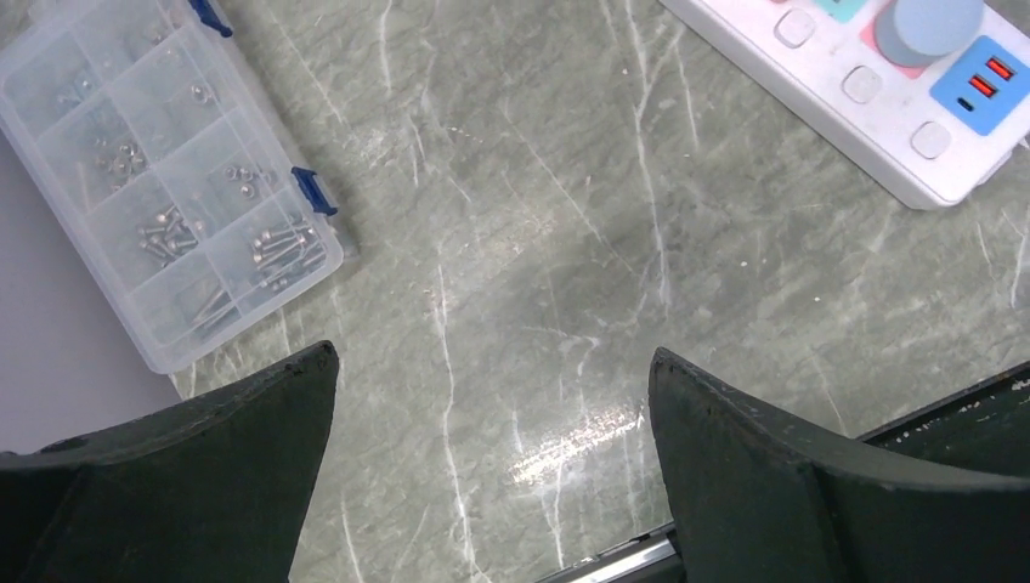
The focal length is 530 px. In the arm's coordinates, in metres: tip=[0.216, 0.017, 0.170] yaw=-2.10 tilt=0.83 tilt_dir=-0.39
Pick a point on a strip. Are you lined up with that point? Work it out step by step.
Strip: at (900, 146)
Going straight down, the gripper lands at: (544, 306)
Error right in the picture ≈ 0.172 m
Error up in the picture ≈ 0.084 m
Picture right, in the arm's axes = (cos(yaw), sin(yaw)) = (cos(-2.10), sin(-2.10)) = (-0.505, -0.863)
Picture up, in the arm's axes = (-sin(yaw), cos(yaw)) = (0.863, -0.505)
Move = error right × picture right + error up × picture up = 0.172 × (-0.505, -0.863) + 0.084 × (0.863, -0.505) = (-0.014, -0.191) m
Goal = tip + move = (0.216, 0.017) + (-0.014, -0.191) = (0.202, -0.174) m
Length of the move = √((-0.014)² + (-0.191)²) = 0.192 m
Lined up (within 0.02 m)? 0.192 ≥ 0.02, so no
